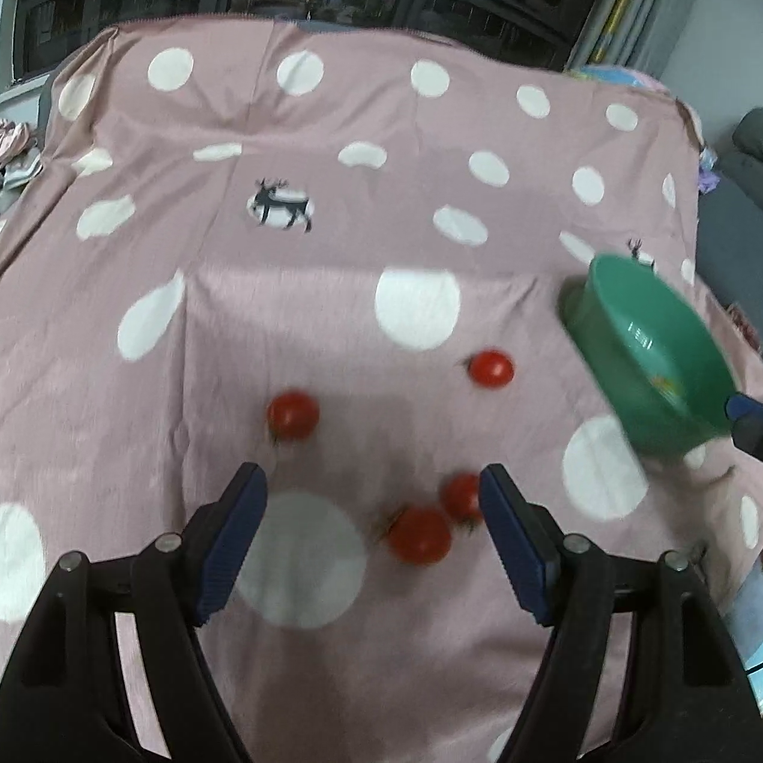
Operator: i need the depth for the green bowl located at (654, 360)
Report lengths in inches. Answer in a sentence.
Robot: From the viewpoint of this photo, the green bowl located at (654, 360) is 12.9 inches away.
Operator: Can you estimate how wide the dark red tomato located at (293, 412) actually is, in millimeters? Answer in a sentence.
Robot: The true width of the dark red tomato located at (293, 412) is 28 millimeters.
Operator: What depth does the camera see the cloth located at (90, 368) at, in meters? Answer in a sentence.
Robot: The z-distance from the camera to the cloth located at (90, 368) is 0.185 meters.
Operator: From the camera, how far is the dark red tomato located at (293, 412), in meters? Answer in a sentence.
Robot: The range from the camera to the dark red tomato located at (293, 412) is 0.187 meters.
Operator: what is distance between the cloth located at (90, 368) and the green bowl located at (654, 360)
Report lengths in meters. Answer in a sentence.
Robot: Taking depth into account, the cloth located at (90, 368) and the green bowl located at (654, 360) are 0.515 meters apart.
